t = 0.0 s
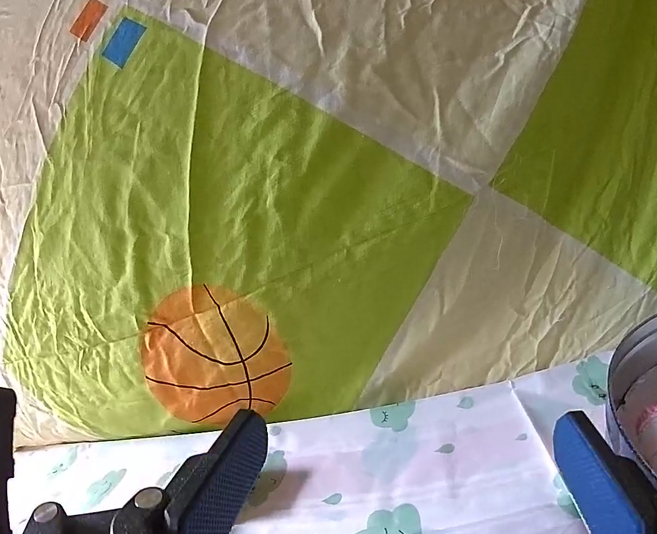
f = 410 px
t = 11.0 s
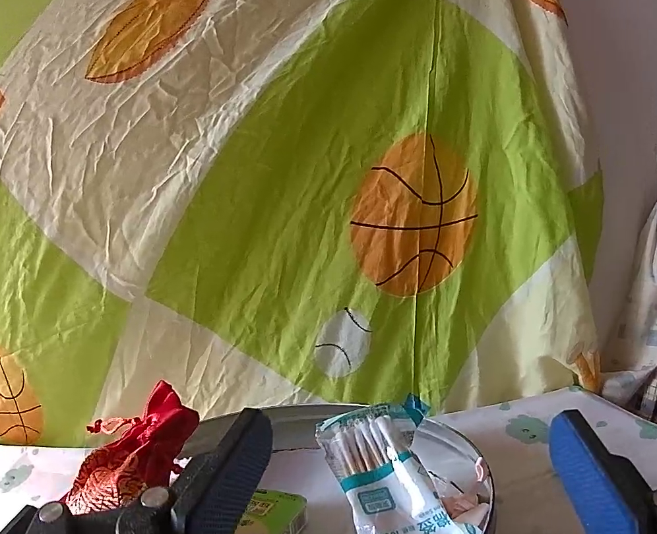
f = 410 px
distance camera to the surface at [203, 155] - 37.2 cm
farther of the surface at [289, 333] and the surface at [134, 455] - The surface at [289, 333]
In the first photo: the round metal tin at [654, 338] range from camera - 21.9 cm
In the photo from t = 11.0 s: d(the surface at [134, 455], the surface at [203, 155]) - 28.0 cm
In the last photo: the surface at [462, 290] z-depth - 40.6 cm
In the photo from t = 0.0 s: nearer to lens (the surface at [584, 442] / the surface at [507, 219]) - The surface at [584, 442]
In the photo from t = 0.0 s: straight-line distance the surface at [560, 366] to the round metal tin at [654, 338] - 10.3 cm
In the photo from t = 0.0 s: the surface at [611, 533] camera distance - 5.6 cm
